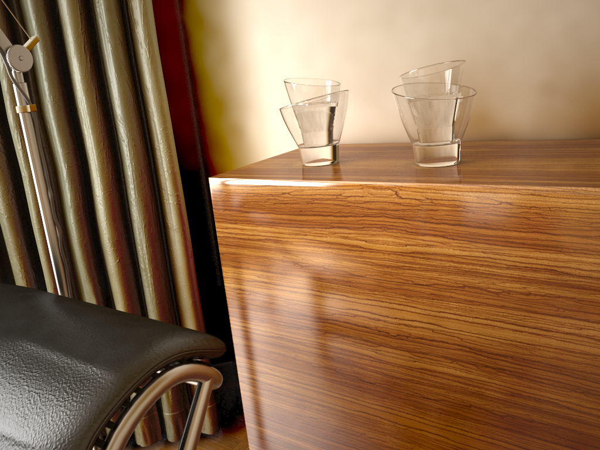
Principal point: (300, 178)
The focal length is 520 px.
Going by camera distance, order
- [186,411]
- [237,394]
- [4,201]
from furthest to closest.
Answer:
[237,394] > [186,411] > [4,201]

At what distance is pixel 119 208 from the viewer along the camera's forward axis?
59.6 inches

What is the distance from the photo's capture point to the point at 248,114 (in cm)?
160

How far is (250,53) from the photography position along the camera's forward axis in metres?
1.54

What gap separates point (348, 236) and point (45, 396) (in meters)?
0.55

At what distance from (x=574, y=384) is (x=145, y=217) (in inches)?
45.1

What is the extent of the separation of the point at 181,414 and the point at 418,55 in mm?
1272

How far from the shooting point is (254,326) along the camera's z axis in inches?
45.6

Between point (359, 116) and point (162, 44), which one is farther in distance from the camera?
point (162, 44)

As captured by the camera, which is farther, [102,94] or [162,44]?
[162,44]

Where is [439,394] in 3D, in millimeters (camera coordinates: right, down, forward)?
(251, 389, 932)

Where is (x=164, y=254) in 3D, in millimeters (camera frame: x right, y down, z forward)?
(-422, 237, 1610)

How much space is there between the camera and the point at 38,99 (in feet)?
4.86

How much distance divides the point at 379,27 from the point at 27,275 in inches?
48.5

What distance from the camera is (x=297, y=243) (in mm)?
1035

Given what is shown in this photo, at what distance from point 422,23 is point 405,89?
351 mm

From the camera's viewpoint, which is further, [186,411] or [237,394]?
[237,394]

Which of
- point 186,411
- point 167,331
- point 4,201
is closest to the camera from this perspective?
point 167,331

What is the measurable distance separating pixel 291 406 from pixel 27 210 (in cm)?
99

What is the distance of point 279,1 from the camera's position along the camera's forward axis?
56.9 inches

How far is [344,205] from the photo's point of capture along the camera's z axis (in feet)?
3.13

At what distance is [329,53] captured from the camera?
54.9 inches

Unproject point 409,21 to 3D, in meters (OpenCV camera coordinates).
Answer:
(0.27, -0.38, 1.26)
